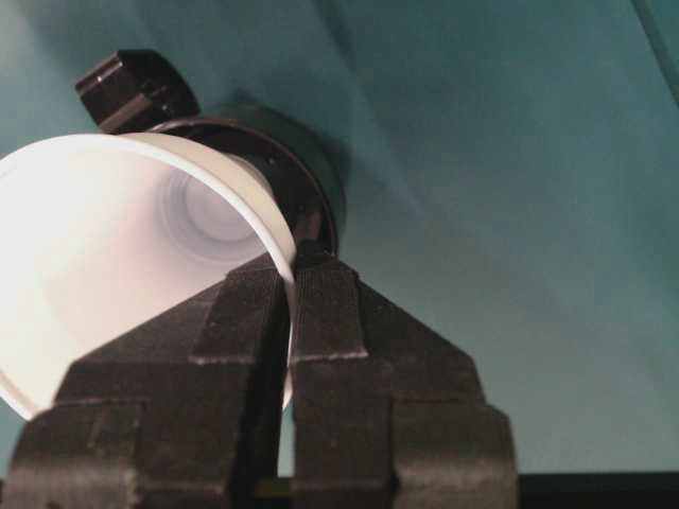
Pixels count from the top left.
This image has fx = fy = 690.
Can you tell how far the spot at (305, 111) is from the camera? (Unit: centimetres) approximately 25.0cm
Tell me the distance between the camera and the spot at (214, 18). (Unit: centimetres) approximately 24.3cm
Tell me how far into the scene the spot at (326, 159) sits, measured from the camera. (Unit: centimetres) approximately 24.8cm
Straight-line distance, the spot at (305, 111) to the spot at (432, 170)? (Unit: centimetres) approximately 5.1cm
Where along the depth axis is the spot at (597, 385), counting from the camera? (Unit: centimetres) approximately 27.6cm
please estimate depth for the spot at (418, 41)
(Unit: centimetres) approximately 23.9cm
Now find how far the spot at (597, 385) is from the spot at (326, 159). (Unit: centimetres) approximately 14.1cm
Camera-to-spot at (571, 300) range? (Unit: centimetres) approximately 26.5cm
